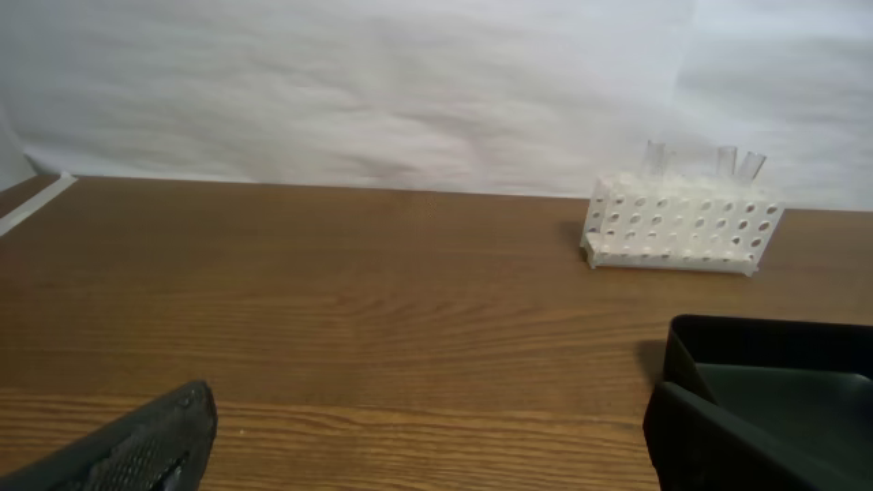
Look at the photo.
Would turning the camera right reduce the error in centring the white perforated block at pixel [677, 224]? Yes
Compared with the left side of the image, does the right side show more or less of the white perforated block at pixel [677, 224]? More
